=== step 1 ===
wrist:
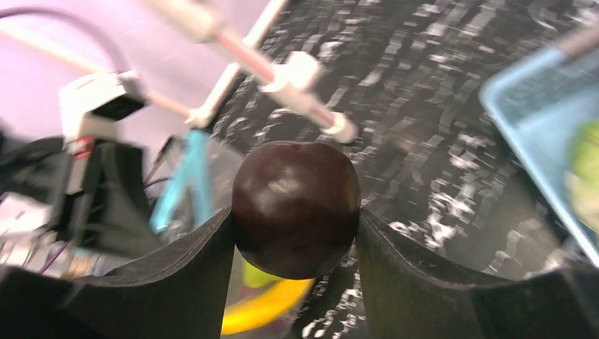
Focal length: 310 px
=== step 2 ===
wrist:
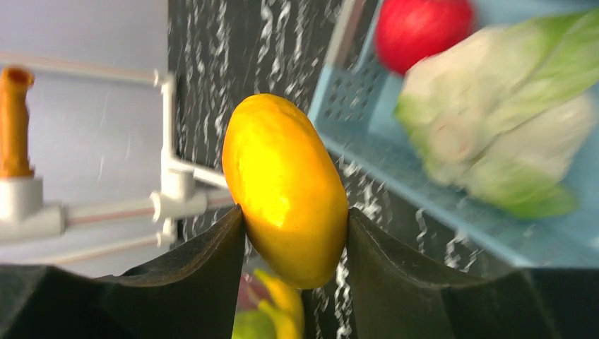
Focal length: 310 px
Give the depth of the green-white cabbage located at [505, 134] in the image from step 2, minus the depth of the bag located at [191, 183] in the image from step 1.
-6.7 cm
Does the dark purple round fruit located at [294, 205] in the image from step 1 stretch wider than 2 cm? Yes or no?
Yes
